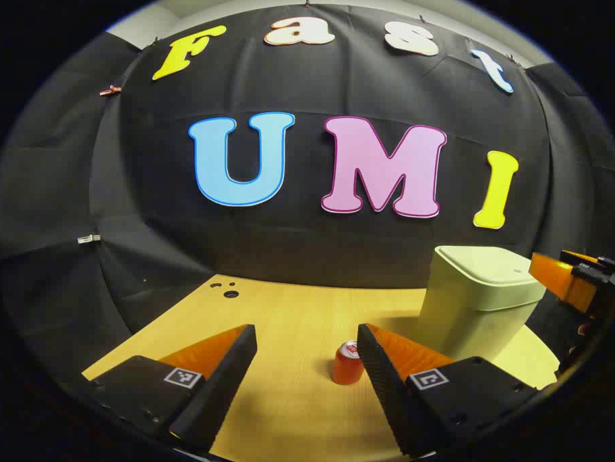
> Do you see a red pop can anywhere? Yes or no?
yes
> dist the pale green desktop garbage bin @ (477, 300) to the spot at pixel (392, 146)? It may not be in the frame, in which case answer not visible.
approximately 50.6 cm
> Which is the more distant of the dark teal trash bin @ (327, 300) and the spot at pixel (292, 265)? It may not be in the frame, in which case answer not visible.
not visible
